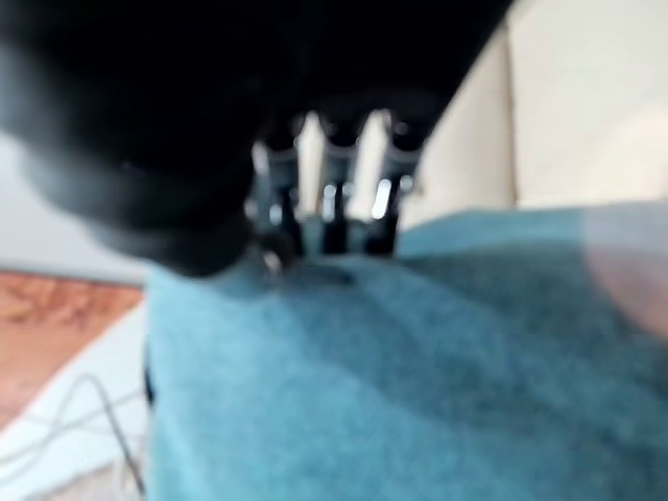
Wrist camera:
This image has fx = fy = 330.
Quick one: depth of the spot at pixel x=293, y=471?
8.1 cm.
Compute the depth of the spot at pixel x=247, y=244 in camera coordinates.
7.8 cm.
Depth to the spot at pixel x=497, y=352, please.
8.2 cm.
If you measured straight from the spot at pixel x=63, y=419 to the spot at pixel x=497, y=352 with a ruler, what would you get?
69.5 cm.
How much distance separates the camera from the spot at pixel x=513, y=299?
8.8 cm.
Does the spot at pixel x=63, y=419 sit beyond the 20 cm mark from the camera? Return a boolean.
True
